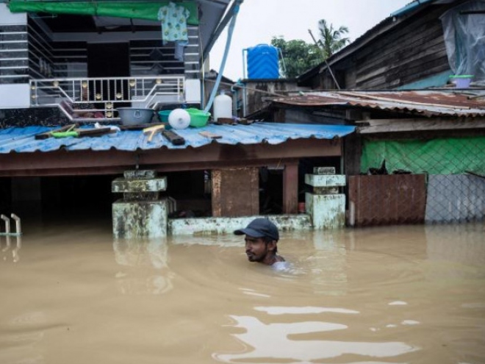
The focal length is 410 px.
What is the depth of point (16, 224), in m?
7.04
